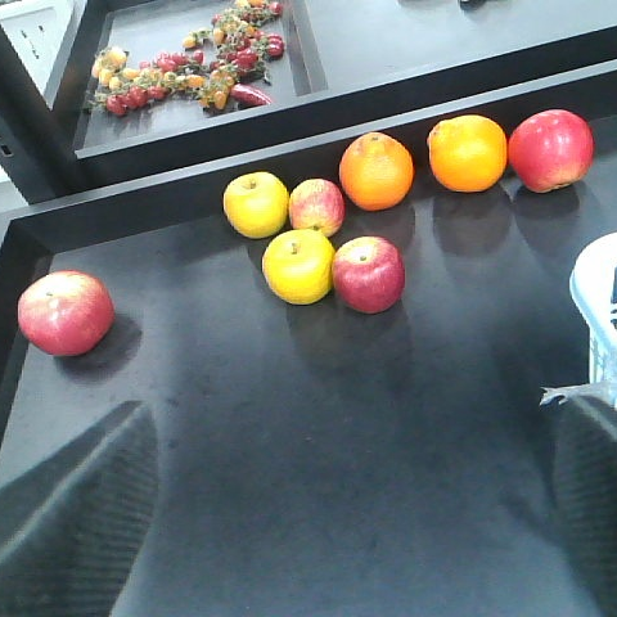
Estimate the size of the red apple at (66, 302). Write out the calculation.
Actual size ≈ 9.1 cm
Edges: (66, 270), (66, 355)
Apparent size = 355 - 270 = 85 px
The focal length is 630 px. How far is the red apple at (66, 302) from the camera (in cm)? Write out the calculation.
Distance = focal length × actual size / apparent size = 630 × 9.1 / 85 = 67.4 cm
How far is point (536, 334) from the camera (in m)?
0.62
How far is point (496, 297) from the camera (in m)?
0.66
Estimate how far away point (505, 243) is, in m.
0.72
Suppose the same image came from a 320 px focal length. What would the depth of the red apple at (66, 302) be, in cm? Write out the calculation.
Distance = focal length × actual size / apparent size = 320 × 9.1 / 85 = 34.3 cm
